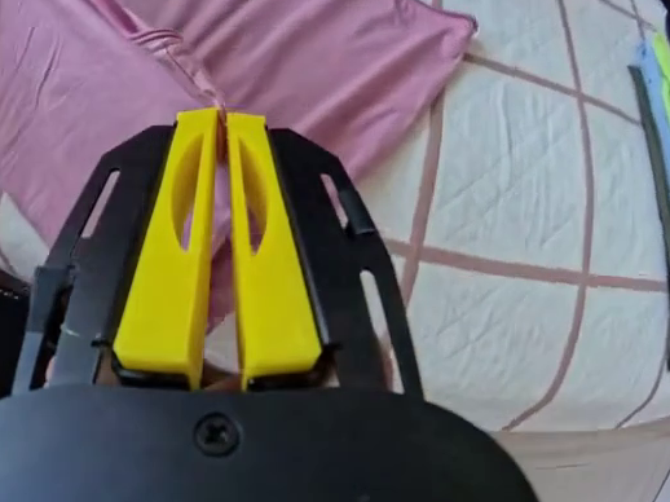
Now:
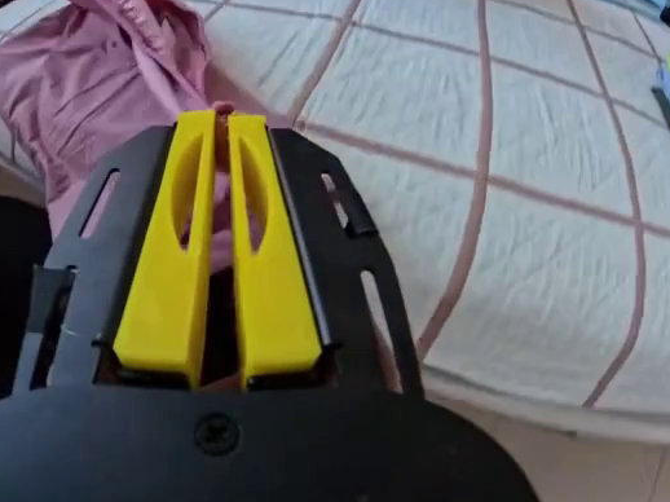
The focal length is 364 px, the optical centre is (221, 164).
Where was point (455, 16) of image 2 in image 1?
out of view
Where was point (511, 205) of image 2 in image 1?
[446, 279]
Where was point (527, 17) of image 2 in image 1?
out of view
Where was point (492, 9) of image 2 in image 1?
out of view
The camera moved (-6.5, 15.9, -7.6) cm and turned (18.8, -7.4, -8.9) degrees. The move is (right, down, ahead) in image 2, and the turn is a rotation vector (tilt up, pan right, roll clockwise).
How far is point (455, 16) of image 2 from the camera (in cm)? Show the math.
Same point in image 1: out of view, so can't triangulate
Depth by eye ~ 43.5 cm
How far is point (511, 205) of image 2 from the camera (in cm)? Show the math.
Same point in image 1: (446, 279)
Lens distortion: too large to triangulate
Depth by eye ~ 25.8 cm
